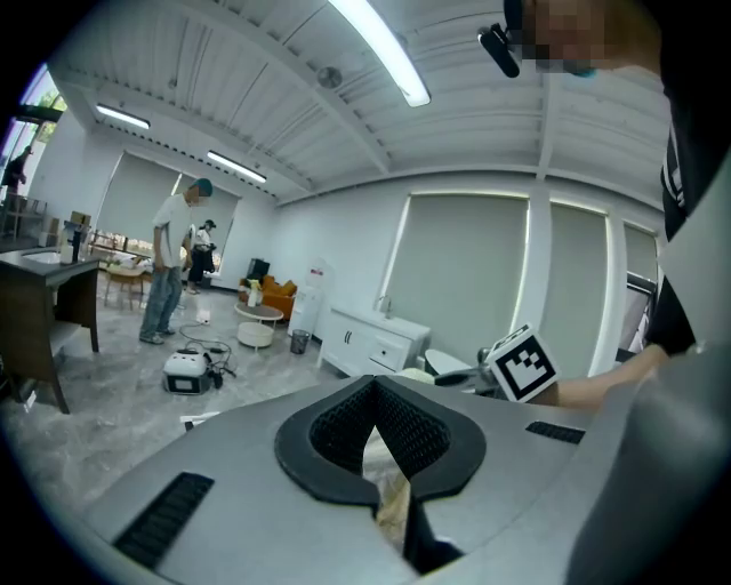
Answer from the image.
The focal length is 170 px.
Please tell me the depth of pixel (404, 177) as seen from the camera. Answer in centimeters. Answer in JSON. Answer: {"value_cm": 225.4}
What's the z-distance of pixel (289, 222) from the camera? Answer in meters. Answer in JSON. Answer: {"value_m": 3.802}
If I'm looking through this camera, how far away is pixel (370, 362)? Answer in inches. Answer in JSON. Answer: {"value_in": 59.8}
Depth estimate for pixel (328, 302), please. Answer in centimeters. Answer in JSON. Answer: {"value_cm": 263.0}
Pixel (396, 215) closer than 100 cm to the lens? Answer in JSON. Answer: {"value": false}
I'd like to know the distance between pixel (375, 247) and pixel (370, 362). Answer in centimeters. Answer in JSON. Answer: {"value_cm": 150.8}
